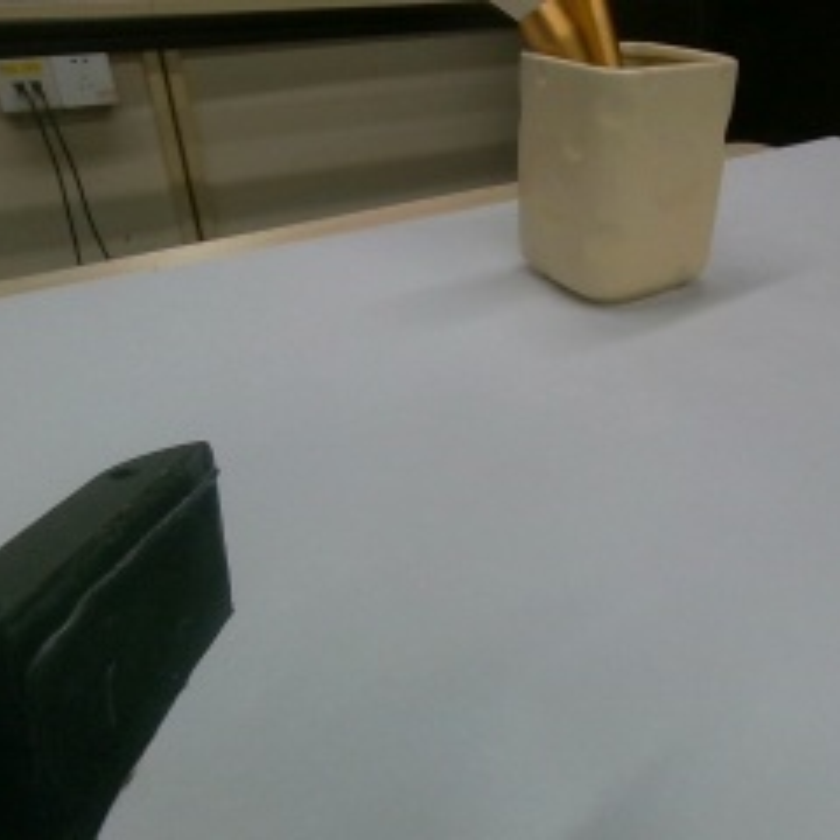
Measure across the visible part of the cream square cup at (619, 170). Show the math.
Physical size ≈ 9.6 cm
Opposite edges: (521, 166), (720, 176)
Size in the image = √((720 - 521)² + (176 - 166)²) = 199 px
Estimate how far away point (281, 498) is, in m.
0.251
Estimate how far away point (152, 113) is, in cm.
131.4
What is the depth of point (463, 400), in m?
0.303
